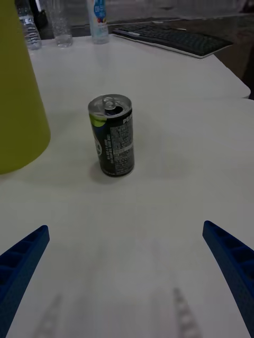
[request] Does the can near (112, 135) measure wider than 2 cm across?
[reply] yep
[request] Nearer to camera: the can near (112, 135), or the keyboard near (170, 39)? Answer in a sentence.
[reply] Of the can near (112, 135) and the keyboard near (170, 39), the one in front from the camera's view is the can.
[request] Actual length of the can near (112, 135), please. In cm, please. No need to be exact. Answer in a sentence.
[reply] In the real world, the longest dimension of the can near (112, 135) is about 11 cm.
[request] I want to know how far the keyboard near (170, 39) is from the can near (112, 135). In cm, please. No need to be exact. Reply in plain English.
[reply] Straight-line distance, the keyboard near (170, 39) to the can near (112, 135): 60 cm.
